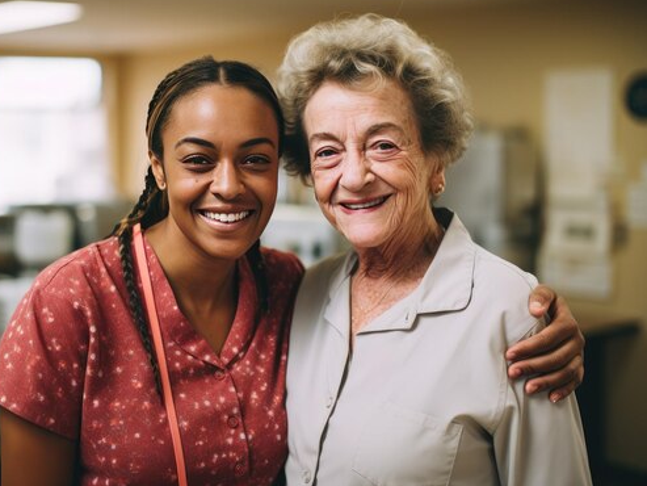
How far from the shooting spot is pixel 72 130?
8.51m

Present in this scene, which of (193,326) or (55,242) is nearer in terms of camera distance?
(193,326)

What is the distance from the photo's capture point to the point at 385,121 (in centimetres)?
161

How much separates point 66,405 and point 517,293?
0.84 metres

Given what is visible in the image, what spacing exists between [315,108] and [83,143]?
24.1 feet

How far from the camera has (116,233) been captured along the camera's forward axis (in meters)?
1.71

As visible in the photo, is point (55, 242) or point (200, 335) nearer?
point (200, 335)

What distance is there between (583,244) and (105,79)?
557cm

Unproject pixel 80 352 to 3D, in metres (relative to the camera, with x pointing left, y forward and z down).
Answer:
(0.44, 1.50, 0.20)

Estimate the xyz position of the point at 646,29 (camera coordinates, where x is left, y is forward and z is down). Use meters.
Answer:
(-1.69, 4.42, -1.12)

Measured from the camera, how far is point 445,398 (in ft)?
4.82

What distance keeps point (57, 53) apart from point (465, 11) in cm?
450

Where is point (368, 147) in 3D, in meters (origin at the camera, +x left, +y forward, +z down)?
(-0.09, 1.62, -0.19)

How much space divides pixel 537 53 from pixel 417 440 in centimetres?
394

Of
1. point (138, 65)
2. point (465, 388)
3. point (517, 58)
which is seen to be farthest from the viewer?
point (138, 65)

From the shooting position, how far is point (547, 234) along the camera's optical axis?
4.95m

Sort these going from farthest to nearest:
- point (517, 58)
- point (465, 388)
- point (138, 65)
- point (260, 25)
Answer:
point (138, 65), point (260, 25), point (517, 58), point (465, 388)

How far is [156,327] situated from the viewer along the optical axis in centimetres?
160

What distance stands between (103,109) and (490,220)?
5.16m

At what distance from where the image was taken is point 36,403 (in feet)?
4.75

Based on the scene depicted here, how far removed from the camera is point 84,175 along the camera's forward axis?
858cm

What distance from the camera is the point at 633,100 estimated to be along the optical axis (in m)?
4.50

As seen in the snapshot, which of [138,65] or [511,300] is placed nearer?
[511,300]
